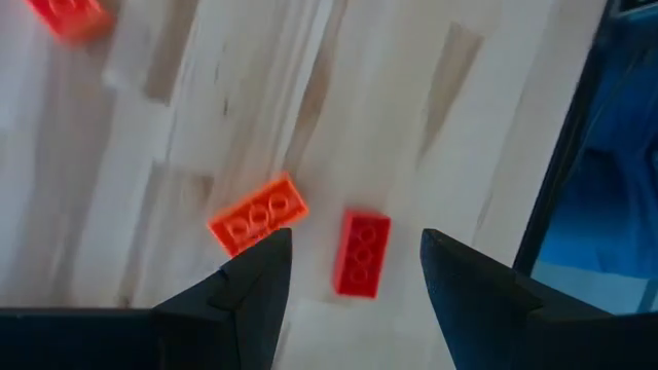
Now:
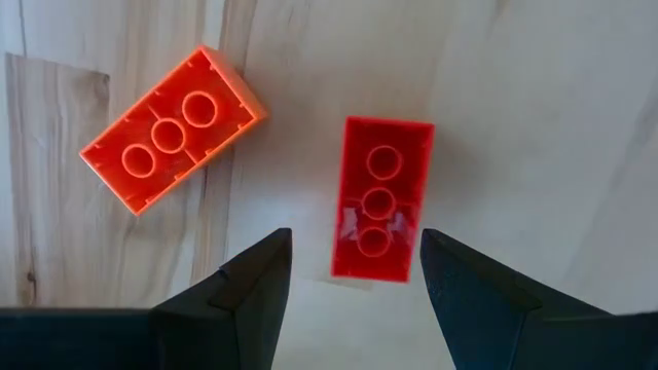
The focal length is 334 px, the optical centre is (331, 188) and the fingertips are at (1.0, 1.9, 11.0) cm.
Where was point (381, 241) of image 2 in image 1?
[363, 275]
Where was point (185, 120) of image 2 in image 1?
[268, 209]
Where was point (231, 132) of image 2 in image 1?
[291, 217]
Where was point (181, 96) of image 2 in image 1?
[268, 197]
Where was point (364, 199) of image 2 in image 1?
[357, 253]
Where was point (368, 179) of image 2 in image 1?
[359, 243]
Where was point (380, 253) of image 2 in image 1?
[362, 281]
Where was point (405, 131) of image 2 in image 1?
[378, 220]
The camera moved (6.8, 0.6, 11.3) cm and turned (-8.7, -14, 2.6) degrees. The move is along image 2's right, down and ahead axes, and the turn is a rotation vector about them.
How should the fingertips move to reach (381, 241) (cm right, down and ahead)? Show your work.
Match in image 1: (363, 275)
Lens distortion: small
Corrected for the turn = (363, 275) rotated by (8.7, 14, -2.6) degrees = (450, 222)
Shift in x = 450 - 381 = 69 px
Pixels from centre = 450 - 331 = 119 px
Depth = (focal length · move right - pixels from centre · move ahead) / shift = (334 · 6.8 - 119 · 11.3) / 69 = (2271.2 - 1344.7) / 69 = 926.5 / 69 = 13.4 cm
Right of the camera = (x - centre x) · depth / focal length = (381 - 331) · 13.4 / 334 = 2.0 cm
Down from the camera = (y - centre y) · depth / focal length = (241 - 188) · 13.4 / 334 = 2.1 cm
From the fingertips = (right, down, depth) - fingertips = (2.0, 2.1, 13.4) - (1.0, 1.9, 11.0) = (1.0, 0.2, 2.4) cm
If I closed now, would that point be between the fingertips? no
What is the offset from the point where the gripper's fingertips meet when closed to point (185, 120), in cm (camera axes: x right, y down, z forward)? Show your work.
Match in image 1: (268, 209)
Lens distortion: small
Corrected for the turn = (268, 209) rotated by (8.7, 14, -2.6) degrees = (350, 159)
Shift in x = 350 - 185 = 165 px
Pixels from centre = 350 - 331 = 19 px
Depth = (focal length · move right - pixels from centre · move ahead) / shift = (334 · 6.8 - 19 · 11.3) / 165 = (2271.2 - 214.7) / 165 = 2056.5 / 165 = 12.5 cm
Right of the camera = (x - centre x) · depth / focal length = (185 - 331) · 12.5 / 334 = -5.5 cm
Down from the camera = (y - centre y) · depth / focal length = (120 - 188) · 12.5 / 334 = -2.5 cm
From the fingertips = (right, down, depth) - fingertips = (-5.5, -2.5, 12.5) - (1.0, 1.9, 11.0) = (-6.5, -4.4, 1.5) cm
If I closed now, would that point be between the fingertips? no
